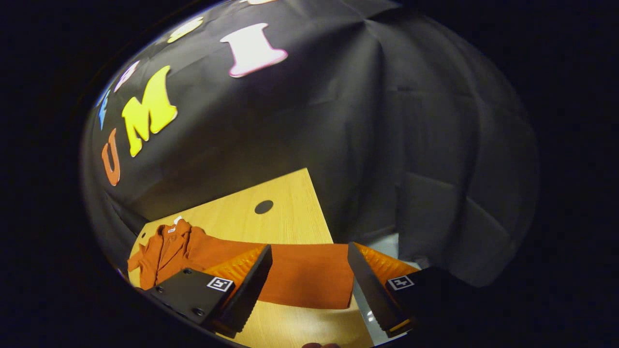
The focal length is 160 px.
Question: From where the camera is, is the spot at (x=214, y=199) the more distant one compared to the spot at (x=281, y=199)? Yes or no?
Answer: yes

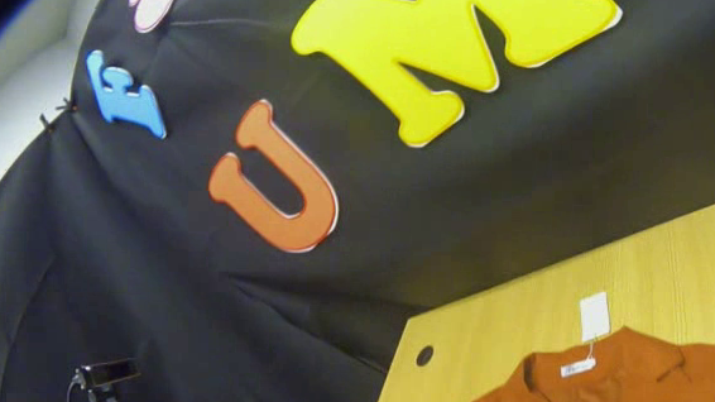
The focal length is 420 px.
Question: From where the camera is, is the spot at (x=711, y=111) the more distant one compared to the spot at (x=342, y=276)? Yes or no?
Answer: no

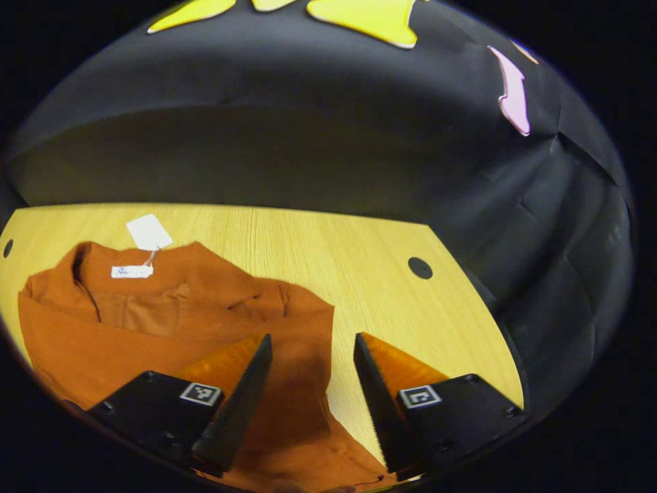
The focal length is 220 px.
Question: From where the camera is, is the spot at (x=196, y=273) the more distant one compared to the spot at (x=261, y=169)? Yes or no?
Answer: no

